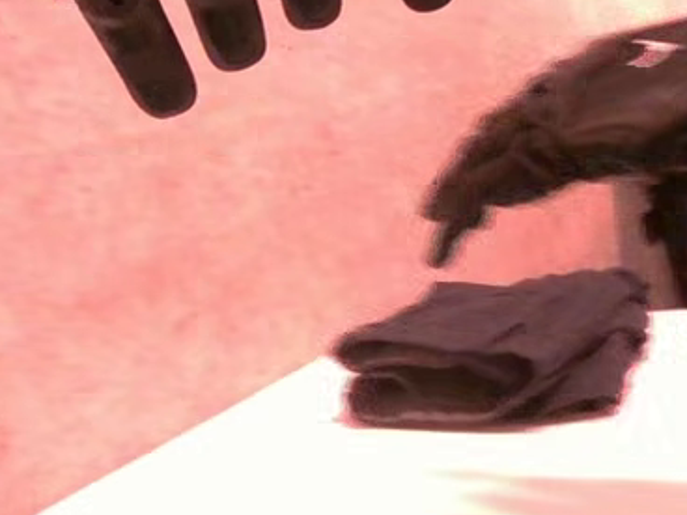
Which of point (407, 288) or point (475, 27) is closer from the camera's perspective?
point (407, 288)

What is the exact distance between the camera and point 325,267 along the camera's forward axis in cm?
94.8

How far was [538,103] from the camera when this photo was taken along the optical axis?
0.945 ft

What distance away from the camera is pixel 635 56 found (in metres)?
0.271

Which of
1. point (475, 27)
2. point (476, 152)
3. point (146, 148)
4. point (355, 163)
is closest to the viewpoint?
point (476, 152)

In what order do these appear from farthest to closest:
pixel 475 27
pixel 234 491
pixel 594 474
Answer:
pixel 475 27
pixel 234 491
pixel 594 474

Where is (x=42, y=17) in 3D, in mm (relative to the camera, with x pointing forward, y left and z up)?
(722, 280, 225)

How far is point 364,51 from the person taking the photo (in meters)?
1.052

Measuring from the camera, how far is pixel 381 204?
1.041m

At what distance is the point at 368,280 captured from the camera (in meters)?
1.003

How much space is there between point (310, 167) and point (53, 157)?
1.071ft

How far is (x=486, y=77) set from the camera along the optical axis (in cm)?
128.8

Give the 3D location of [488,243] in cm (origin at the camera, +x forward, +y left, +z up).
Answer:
(122.7, -24.6, 2.4)

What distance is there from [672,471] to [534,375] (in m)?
0.114

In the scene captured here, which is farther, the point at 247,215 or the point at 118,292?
the point at 247,215

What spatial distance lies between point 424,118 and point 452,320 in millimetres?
629

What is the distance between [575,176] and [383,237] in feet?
2.499

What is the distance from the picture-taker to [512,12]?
138.3cm

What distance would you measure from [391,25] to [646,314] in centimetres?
68.1

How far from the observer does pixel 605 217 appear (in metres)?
1.595

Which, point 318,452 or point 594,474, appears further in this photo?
point 318,452

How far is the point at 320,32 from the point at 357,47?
0.074 metres

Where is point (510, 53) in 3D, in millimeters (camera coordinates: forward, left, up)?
(1359, -317, 389)
